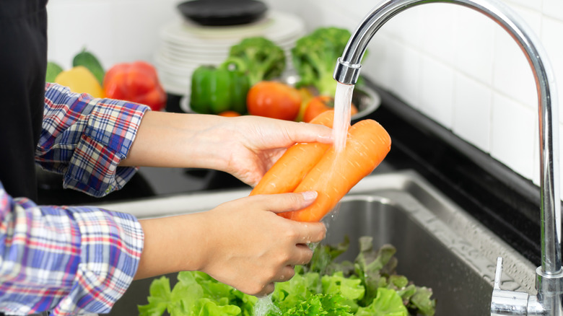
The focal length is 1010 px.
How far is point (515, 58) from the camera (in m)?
1.251
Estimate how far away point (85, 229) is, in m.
0.961
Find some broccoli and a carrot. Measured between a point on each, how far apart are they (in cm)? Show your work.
Broccoli: pixel (320, 58), depth ≈ 163.2 cm
Carrot: pixel (342, 169), depth ≈ 114.7 cm
Difference across the image ≈ 17.5 cm
Depth difference = 163.2 − 114.7 = 48.5 cm
Straight-line distance = √(difference across the image² + depth difference²) = √(17.5² + 48.5²) = 51.6 cm
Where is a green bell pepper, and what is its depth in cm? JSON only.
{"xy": [218, 90], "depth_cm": 155.8}
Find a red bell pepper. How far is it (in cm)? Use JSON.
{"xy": [135, 84], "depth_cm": 158.5}
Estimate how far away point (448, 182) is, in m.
1.385
